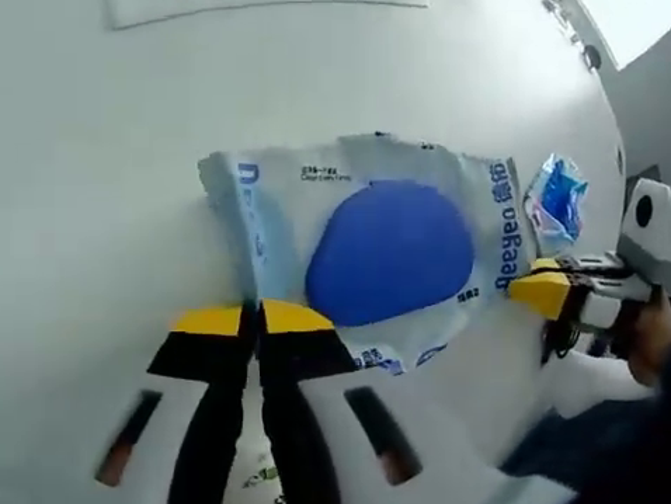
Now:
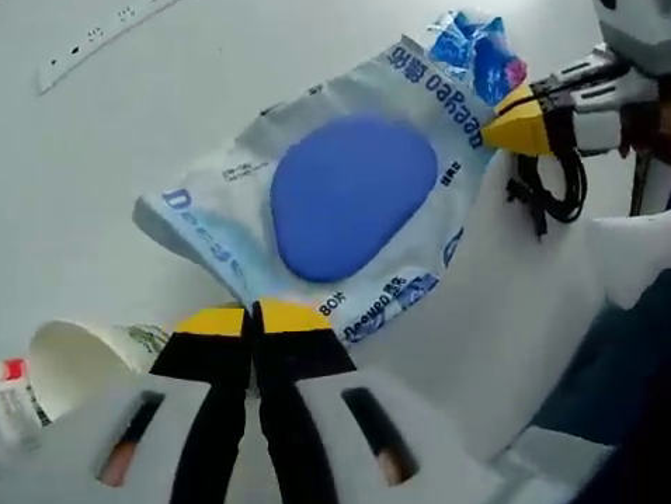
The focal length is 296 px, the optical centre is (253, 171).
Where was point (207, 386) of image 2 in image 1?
on the gripper
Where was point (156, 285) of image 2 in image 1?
hidden
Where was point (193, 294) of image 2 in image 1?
hidden
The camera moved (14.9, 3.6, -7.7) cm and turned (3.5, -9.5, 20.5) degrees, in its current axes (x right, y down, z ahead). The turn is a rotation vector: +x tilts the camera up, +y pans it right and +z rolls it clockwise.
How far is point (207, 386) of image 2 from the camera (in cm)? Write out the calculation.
Same point in image 1: it moves with the camera, so can't triangulate
Depth by eye ≈ 5.8 cm
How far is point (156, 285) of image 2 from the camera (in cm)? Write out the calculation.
Same point in image 1: hidden, so can't triangulate
Depth by eye ≈ 17.9 cm
